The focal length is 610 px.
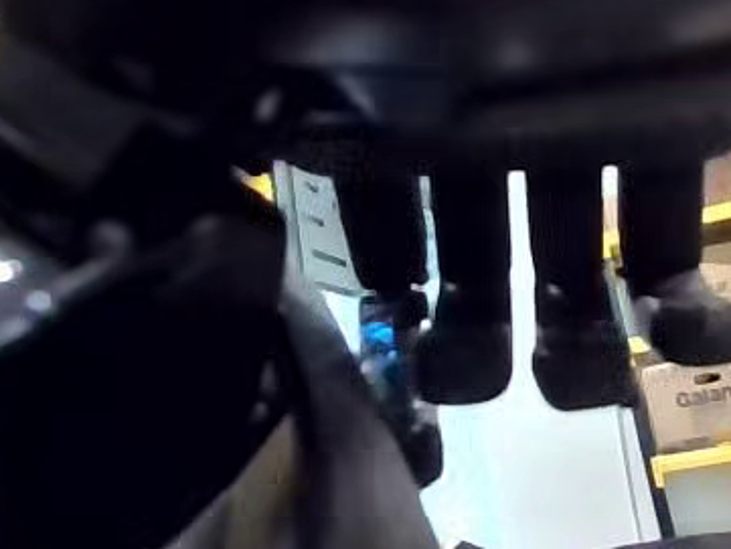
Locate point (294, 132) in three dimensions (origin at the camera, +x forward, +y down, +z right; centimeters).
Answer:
(6.7, -1.5, -0.7)

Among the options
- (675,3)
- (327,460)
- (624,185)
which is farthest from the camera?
(624,185)

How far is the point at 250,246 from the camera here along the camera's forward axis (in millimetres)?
74

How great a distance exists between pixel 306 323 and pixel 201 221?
2.6 centimetres

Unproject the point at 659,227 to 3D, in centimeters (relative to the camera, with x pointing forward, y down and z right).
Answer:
(10.1, -0.8, 5.1)

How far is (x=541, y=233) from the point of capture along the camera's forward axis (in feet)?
0.348

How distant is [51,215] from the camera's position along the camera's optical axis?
6.3 cm

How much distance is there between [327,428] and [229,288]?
0.022 metres

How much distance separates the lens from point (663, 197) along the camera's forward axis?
0.319ft

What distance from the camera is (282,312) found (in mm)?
85

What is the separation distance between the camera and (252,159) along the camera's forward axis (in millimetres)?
70

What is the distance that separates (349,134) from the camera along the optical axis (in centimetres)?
6.6

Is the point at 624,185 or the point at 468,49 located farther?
the point at 624,185

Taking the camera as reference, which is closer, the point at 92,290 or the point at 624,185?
the point at 92,290

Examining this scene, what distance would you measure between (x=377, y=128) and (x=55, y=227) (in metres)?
0.032

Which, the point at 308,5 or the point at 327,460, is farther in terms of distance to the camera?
the point at 327,460

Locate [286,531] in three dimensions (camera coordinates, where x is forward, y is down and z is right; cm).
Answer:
(7.2, 3.0, -0.9)

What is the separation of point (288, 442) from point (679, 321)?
7.0 cm

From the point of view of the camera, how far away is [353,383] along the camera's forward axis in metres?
0.090

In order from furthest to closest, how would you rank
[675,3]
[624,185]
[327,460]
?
[624,185] → [327,460] → [675,3]

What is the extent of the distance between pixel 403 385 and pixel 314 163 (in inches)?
2.03

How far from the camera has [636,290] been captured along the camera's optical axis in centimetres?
10.9

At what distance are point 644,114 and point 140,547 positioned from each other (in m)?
0.078
